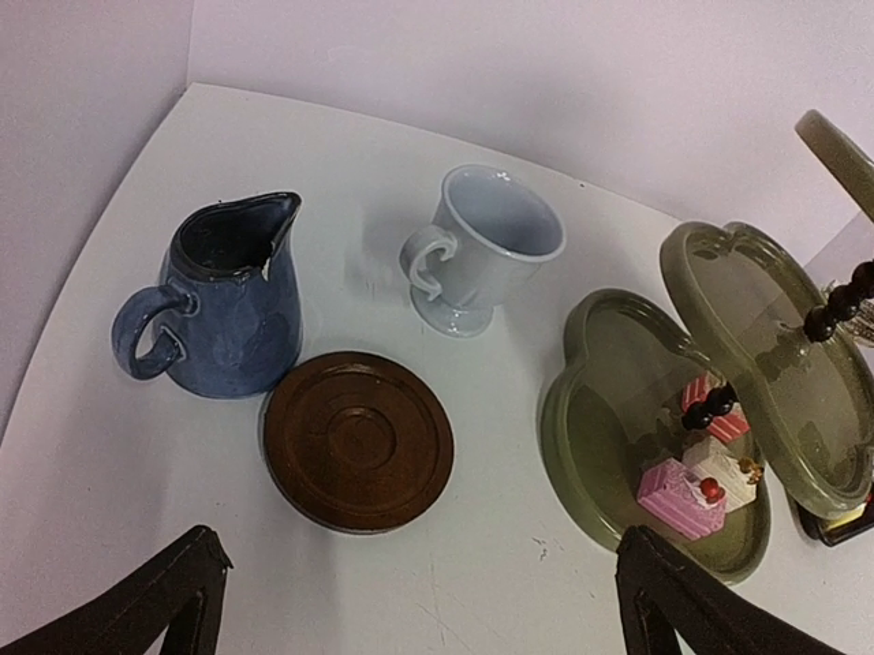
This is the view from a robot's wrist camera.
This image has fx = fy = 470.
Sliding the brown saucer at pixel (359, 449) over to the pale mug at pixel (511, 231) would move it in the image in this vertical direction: up.
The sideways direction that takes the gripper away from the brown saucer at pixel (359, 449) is right.
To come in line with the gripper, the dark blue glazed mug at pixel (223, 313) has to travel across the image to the right.
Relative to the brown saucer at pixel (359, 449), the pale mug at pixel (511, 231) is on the right in the image.
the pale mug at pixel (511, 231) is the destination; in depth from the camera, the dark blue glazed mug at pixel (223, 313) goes farther
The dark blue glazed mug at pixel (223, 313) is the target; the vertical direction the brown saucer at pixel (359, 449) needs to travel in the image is up.
